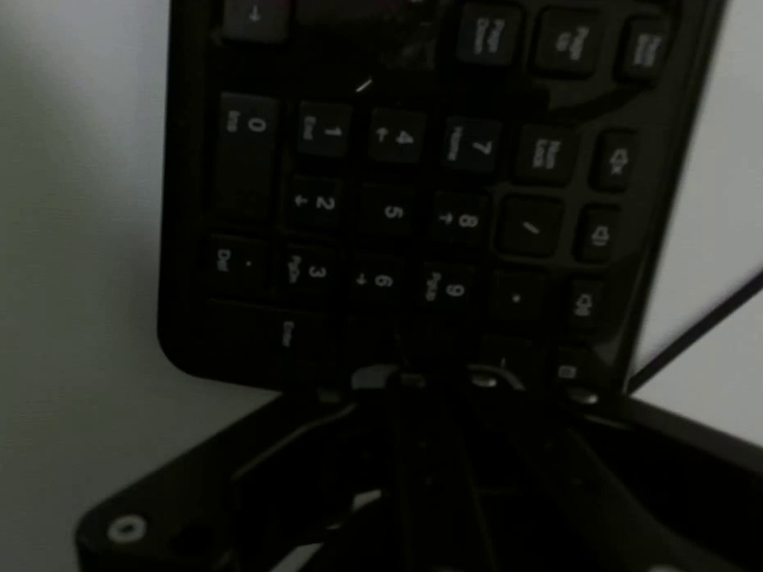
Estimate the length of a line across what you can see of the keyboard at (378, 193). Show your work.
Real span ≈ 13.5 cm
Edges: (164, 192), (673, 196)
Span in pixels = √((673 - 164)² + (196 - 192)²) = 509 px
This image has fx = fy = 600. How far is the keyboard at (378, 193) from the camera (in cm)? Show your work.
Depth = focal length · real span / span in pixels = 600 · 13.5 / 509 = 15.9 cm
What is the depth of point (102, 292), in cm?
18.9
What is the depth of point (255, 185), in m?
0.164
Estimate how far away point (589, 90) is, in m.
0.151
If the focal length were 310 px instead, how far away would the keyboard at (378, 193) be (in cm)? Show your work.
Depth = focal length · real span / span in pixels = 310 · 13.5 / 509 = 8.2 cm
